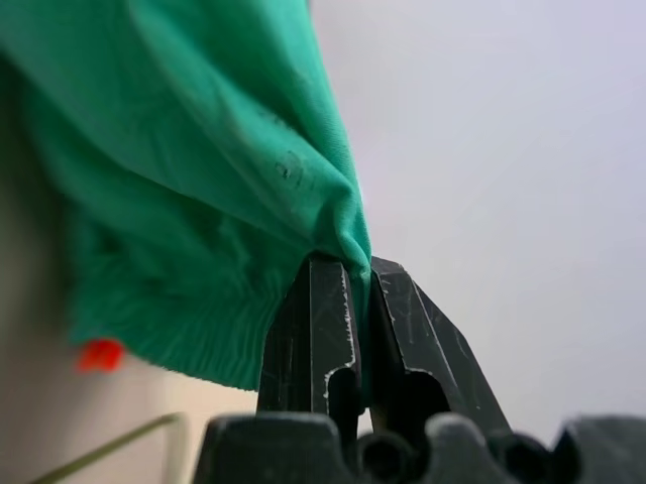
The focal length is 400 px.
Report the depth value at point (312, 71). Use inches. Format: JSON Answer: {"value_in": 2.9}
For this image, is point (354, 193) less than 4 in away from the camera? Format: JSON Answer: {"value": true}
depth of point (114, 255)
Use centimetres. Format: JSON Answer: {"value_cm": 13.6}
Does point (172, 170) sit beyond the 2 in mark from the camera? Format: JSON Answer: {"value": true}
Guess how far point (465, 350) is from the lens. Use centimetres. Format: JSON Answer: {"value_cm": 6.5}
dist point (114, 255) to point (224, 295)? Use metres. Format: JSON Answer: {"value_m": 0.045}
